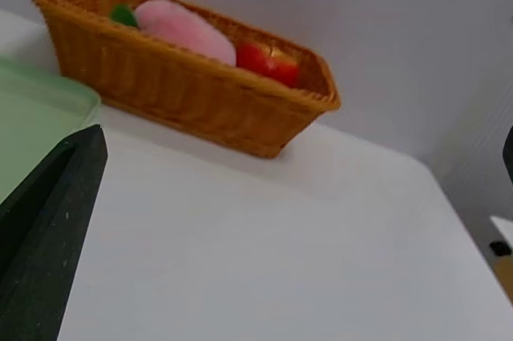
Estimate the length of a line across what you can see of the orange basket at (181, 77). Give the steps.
True size: about 25.9 cm
Edges: (41, 12), (318, 117)
Size in pixels = sqrt((318 - 41)^2 + (117 - 12)^2) = 296 px
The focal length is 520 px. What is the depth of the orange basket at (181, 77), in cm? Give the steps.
Distance = focal length * true size / size in pixels = 520 * 25.9 / 296 = 45.5 cm
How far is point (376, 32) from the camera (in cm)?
63.7
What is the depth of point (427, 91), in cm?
67.3
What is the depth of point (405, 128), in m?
0.696
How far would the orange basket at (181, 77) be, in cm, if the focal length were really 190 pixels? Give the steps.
Distance = focal length * true size / size in pixels = 190 * 25.9 / 296 = 16.6 cm
